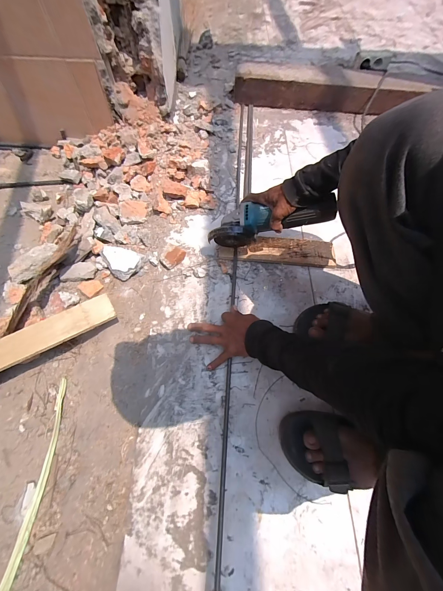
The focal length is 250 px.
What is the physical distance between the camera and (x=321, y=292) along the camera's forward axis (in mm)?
600

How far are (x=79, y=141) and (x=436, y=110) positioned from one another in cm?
91.6

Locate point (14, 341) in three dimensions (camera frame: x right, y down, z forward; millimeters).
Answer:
(-379, 84, 462)

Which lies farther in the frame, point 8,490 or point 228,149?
point 228,149

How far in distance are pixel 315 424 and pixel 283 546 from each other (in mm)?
190

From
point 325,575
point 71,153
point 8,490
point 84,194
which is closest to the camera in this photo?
point 325,575

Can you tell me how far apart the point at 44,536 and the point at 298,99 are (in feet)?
4.202

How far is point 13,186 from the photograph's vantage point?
0.754 metres

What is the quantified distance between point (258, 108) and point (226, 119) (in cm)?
13.1

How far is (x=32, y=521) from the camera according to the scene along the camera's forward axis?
0.440 m

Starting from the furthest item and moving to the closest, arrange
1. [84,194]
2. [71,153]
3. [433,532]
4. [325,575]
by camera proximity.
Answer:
1. [71,153]
2. [84,194]
3. [325,575]
4. [433,532]

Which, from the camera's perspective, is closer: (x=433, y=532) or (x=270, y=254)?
(x=433, y=532)

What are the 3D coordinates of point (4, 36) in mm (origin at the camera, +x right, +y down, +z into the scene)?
(-505, -603, 589)

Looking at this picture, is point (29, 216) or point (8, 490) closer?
point (8, 490)

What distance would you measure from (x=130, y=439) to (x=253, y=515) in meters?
0.247

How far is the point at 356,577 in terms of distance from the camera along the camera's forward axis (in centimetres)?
39.4

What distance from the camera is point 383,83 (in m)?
0.822

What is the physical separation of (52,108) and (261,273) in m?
0.753

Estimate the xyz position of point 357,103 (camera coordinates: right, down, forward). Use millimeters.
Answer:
(458, -647, 851)

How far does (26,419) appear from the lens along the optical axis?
0.519 meters

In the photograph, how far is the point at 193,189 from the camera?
709 mm

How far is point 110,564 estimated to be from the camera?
1.290ft

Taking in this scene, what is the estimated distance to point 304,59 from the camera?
3.316 ft
